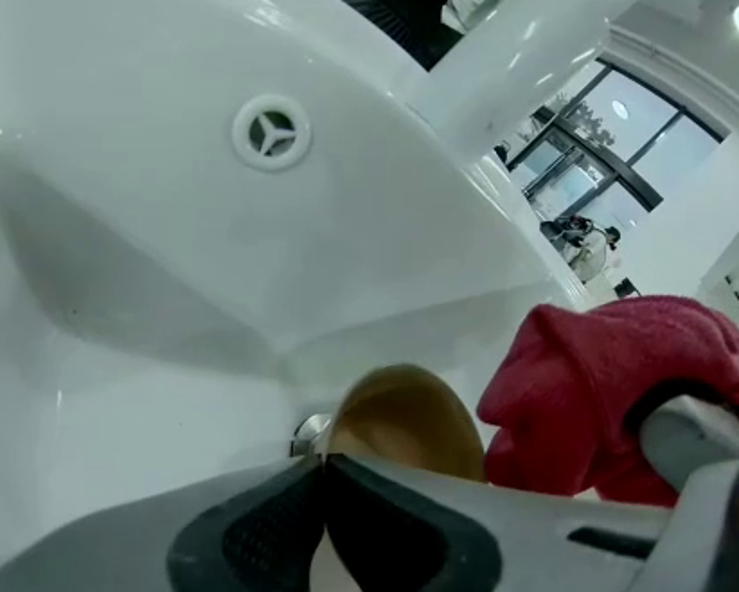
Let me know the depth of point (450,236). A rough figure will do. Say it as you would aloud.
One hundred fifty-eight millimetres
What's the z-distance of point (455,139) from the camera? A rough figure will do. Say it as you would aloud.
One hundred thirty-two millimetres
Let me know the depth of point (302,279). A rough figure will do. Say it as you would aloud.
One hundred thirty-four millimetres
Give me the range from the camera to point (344,207). A rough figure will do. Say it as you would aloud.
One hundred nineteen millimetres
closest to cam between point (520,175) and point (295,213)?
Point (295,213)
Estimate the camera's range to point (475,227). A rough figure will do. Say it as you would aloud.
One hundred sixty-two millimetres
How far is point (455,139) to point (450,236)? A rough figure will do. Say it as you would aloud.
Fifty-two millimetres
